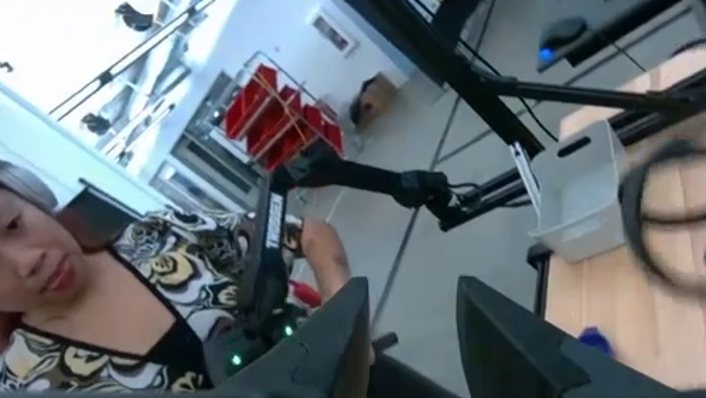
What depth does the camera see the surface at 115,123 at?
approx. 4.33 m

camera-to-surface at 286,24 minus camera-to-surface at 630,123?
approx. 3.92 m

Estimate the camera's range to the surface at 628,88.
approx. 0.80 m

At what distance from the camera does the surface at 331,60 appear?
approx. 4.82 m

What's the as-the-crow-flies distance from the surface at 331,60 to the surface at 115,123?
approx. 2.18 m

